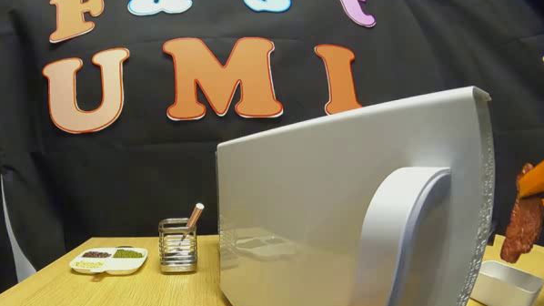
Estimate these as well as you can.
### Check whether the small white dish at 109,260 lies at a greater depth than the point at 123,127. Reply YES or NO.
NO.

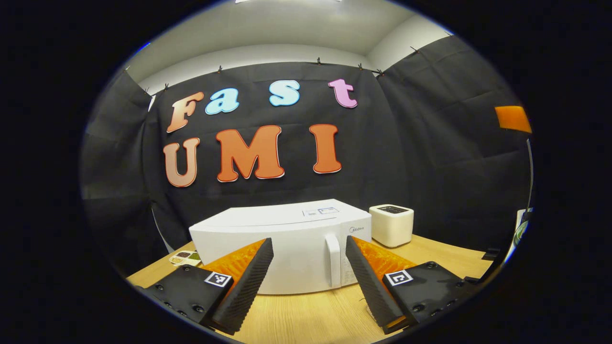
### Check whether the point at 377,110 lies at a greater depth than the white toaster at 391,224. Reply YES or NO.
YES.

